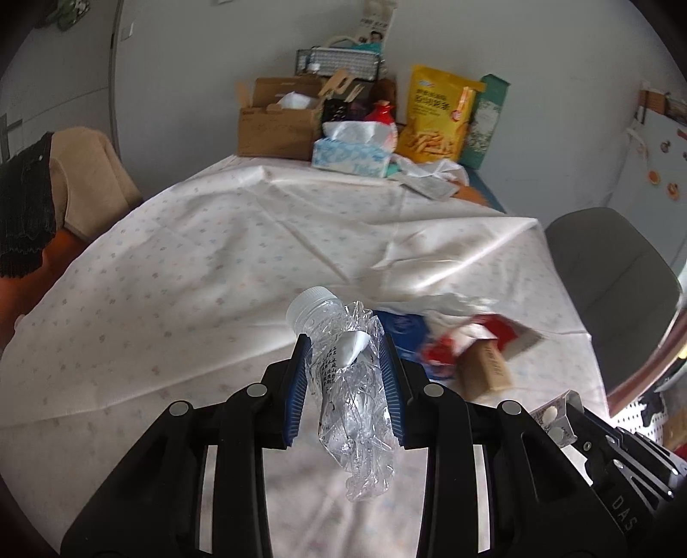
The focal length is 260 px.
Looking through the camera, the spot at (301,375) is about 3.7 inches away.
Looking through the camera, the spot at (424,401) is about 2.9 inches away.
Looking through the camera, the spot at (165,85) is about 30.9 inches away.
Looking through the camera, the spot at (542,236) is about 17.6 inches away.
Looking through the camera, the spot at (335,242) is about 12.0 inches away.
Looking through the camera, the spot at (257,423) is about 2.6 inches away.
